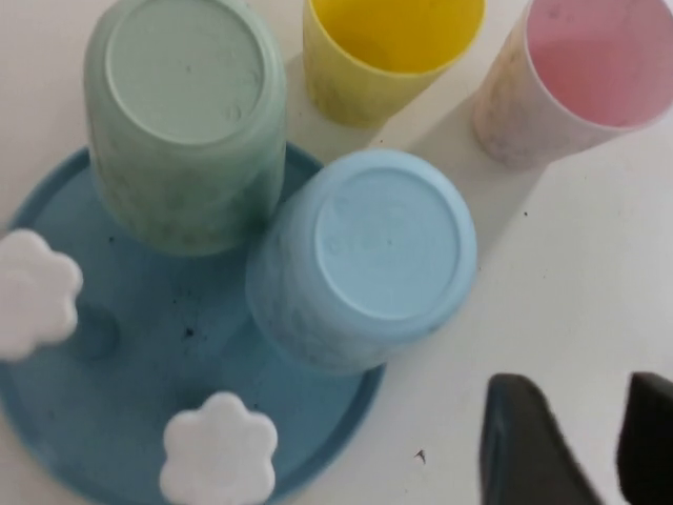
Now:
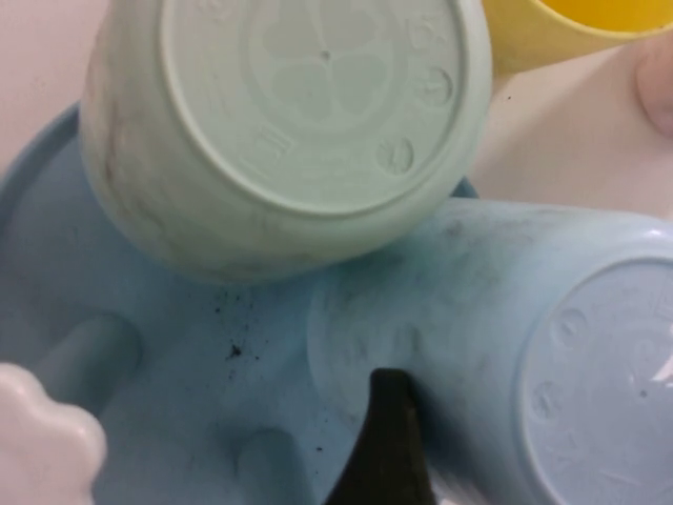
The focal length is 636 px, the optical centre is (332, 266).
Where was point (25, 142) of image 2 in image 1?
[28, 194]
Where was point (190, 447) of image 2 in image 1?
[157, 407]
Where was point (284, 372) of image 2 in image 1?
[227, 348]
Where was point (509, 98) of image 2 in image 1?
[380, 142]
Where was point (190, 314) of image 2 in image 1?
[153, 307]
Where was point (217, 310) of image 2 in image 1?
[172, 304]
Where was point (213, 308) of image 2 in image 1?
[170, 302]
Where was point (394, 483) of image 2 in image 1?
on the gripper
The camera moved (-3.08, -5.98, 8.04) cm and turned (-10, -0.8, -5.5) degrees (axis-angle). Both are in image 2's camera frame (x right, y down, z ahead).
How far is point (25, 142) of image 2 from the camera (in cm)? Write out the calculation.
Match in image 1: (28, 194)
Lens distortion: small
Corrected for the turn = (28, 194) rotated by (10, 0.8, 5.5) degrees = (41, 49)
Disparity in y = 49 - 142 = -93 px
Pixels from centre = 49 - 266 = -217 px
Depth = (focal length · move down - pixels from centre · move ahead) / disparity = (636 · (-5.98) - (-217) · 8.04) / (-93) = (-3803.28 - (-1744.68)) / (-93) = -2058.6 / (-93) = 22.1 cm
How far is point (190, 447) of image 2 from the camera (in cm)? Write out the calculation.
Match in image 1: (157, 407)
Lens distortion: small
Corrected for the turn = (157, 407) rotated by (10, 0.8, 5.5) degrees = (163, 277)
Disparity in y = 277 - 447 = -170 px
Pixels from centre = 277 - 266 = 11 px
Depth = (focal length · move down - pixels from centre · move ahead) / disparity = (636 · (-5.98) - 11 · 8.04) / (-170) = (-3803.28 - 88.44) / (-170) = -3891.72 / (-170) = 22.9 cm
